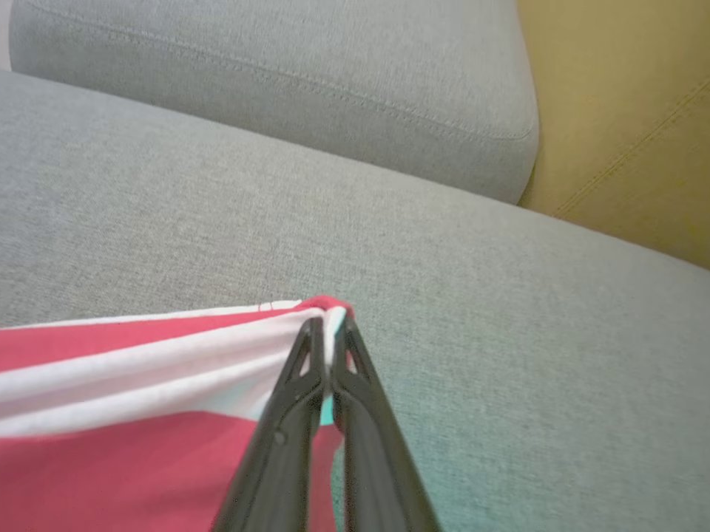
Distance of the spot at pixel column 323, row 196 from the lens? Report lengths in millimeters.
197 millimeters.

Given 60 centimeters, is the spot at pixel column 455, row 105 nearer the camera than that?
Yes.

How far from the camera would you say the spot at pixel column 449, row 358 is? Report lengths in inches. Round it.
6 inches.

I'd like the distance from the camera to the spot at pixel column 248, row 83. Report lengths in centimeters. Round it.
34 centimeters.

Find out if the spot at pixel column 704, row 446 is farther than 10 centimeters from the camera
Yes.

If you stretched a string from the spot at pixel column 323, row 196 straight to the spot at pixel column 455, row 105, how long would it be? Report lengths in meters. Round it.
0.22 meters.

